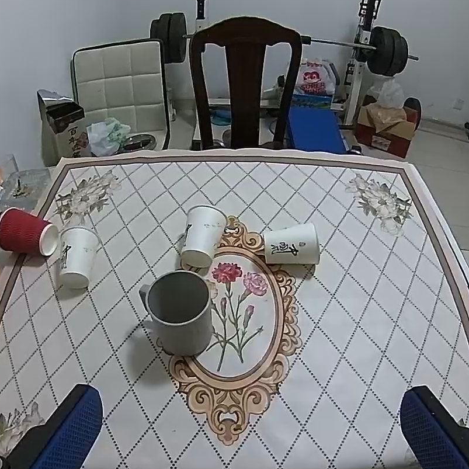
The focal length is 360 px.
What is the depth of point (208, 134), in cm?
134.7
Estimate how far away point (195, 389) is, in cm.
47.2
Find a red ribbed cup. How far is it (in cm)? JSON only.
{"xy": [26, 233], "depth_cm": 55.4}
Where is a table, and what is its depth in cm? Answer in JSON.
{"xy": [370, 355], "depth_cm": 51.1}
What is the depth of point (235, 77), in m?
1.18
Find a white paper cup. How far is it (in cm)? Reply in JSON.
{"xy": [290, 243], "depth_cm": 56.5}
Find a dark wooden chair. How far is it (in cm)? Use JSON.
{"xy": [245, 82], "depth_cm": 119.5}
